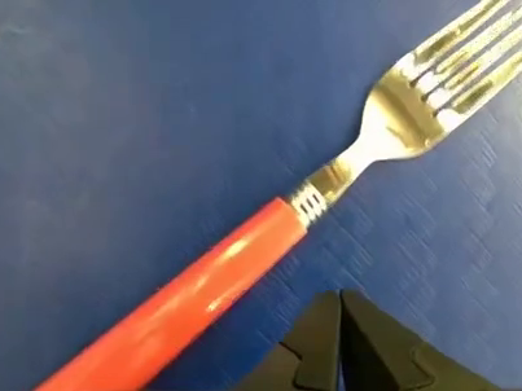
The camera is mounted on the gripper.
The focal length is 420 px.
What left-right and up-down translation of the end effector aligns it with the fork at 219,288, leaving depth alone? Left: 3.2cm, up: 0.4cm.
